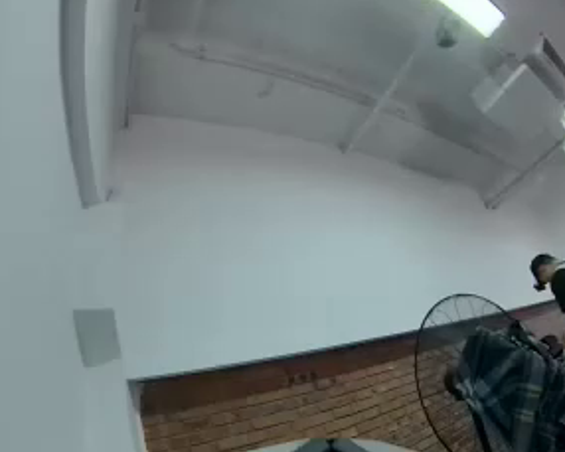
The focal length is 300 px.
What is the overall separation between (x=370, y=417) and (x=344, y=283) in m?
0.805

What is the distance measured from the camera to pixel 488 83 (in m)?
2.134

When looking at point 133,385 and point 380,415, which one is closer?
point 133,385

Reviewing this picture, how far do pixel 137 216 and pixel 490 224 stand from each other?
362.6 centimetres

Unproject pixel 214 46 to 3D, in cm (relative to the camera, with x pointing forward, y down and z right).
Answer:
(192.9, -119.7, -46.4)

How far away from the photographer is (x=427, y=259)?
86.33 inches

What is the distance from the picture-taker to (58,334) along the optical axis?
0.788m

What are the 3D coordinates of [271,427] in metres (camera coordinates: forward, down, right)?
(1.208, 0.944, -0.078)

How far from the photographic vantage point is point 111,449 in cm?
82.0

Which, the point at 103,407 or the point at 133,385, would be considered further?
the point at 133,385

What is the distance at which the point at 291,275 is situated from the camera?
1.641 m

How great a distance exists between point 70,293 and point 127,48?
147.4cm

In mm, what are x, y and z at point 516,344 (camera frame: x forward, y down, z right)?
(133, 65, 138)

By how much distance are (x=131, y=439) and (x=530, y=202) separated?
5.710 metres

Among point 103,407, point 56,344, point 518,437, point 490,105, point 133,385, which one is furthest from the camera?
point 490,105

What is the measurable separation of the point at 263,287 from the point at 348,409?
32.08 inches

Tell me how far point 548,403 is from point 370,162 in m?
2.866

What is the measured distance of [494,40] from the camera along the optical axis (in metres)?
1.987

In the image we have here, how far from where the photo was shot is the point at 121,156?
180.4 centimetres

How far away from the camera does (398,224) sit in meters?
2.335

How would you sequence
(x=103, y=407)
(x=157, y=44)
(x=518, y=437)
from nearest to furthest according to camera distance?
(x=518, y=437) < (x=103, y=407) < (x=157, y=44)

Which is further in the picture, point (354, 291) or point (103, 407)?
point (354, 291)

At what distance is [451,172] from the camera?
10.885 feet
